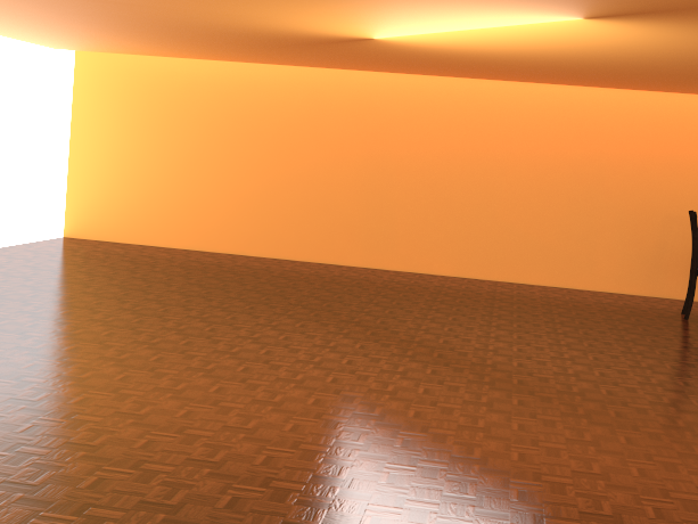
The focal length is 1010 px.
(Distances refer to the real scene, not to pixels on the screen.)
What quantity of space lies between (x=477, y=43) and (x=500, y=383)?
2.05 meters

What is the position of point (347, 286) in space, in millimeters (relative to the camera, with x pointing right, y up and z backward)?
(-9, -186, -7756)

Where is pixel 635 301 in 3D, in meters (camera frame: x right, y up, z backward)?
(2.35, -0.32, -8.31)

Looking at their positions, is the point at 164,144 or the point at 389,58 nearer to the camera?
the point at 389,58

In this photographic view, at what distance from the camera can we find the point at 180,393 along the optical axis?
164 inches

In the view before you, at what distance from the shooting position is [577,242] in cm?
875

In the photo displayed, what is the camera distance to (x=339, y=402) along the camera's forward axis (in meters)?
4.23

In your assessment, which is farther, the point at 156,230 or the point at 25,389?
the point at 156,230

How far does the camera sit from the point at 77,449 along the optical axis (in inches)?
132

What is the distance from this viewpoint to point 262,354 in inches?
199

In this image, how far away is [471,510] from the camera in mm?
3082

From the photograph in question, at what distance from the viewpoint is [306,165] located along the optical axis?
9068mm

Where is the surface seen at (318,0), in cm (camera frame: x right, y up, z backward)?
(-14, 119, -456)

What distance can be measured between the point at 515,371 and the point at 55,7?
3260mm

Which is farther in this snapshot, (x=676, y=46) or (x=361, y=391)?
(x=676, y=46)

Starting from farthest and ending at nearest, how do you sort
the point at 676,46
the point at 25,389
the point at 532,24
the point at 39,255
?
the point at 39,255 → the point at 676,46 → the point at 532,24 → the point at 25,389

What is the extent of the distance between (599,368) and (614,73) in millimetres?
2416

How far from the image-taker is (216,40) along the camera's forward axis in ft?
22.5

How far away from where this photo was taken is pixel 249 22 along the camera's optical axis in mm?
5626

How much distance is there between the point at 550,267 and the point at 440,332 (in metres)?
2.98

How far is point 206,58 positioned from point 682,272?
4.45 meters

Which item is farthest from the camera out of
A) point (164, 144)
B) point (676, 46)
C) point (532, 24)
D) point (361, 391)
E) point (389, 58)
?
point (164, 144)

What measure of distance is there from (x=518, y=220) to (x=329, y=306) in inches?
107
